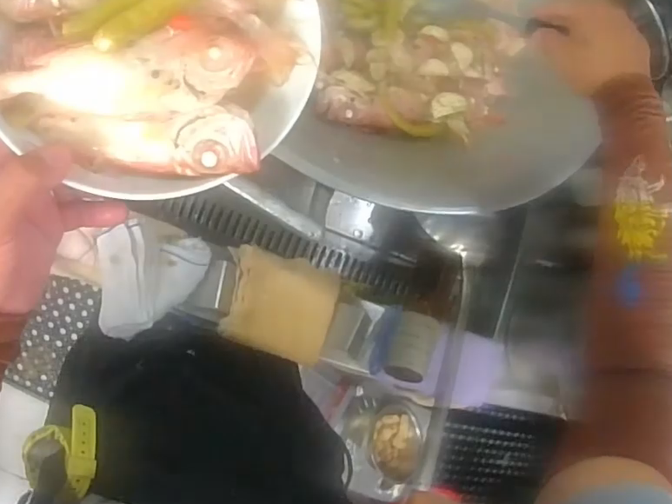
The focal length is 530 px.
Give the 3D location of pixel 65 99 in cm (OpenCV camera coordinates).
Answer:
(-14.9, -8.2, 25.8)

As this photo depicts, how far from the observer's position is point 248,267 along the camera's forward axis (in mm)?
567

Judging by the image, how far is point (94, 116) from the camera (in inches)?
10.79

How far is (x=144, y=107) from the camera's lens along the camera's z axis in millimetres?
277

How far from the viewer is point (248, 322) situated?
0.577 m

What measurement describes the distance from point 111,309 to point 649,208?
0.495 m

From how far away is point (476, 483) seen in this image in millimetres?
1752

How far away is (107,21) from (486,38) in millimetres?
431

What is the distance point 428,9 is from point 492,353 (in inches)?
17.81

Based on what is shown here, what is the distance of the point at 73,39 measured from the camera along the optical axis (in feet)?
0.776

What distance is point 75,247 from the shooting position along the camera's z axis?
50.2cm

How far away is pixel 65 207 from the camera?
1.001 ft

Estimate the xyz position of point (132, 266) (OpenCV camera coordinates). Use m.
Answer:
(-0.200, 0.018, 0.501)

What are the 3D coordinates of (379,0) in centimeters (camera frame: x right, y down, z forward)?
(4.9, -25.0, 49.2)

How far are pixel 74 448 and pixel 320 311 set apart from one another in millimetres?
334

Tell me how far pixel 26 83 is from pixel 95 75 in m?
0.039

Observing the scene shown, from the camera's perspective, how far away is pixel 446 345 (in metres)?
0.653
